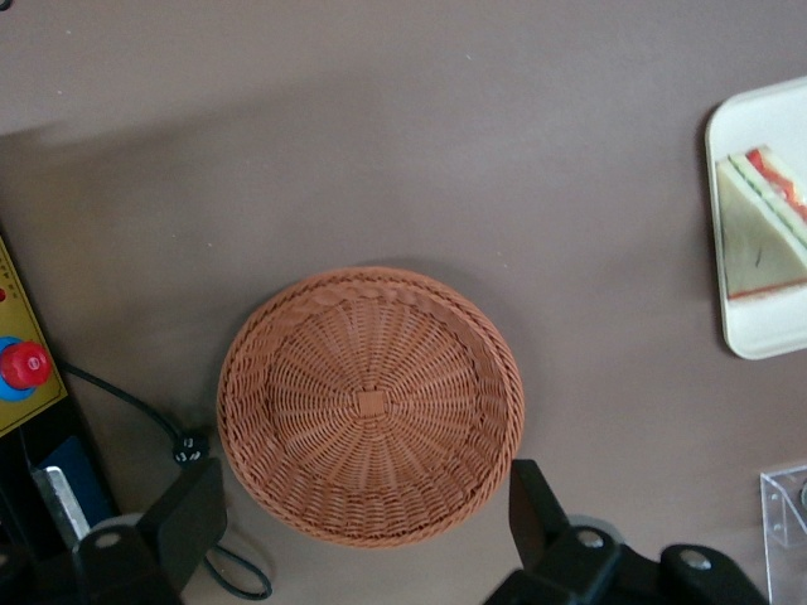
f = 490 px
### please estimate depth for the sandwich
Roughly is fine.
It's roughly 43 cm from the lens.

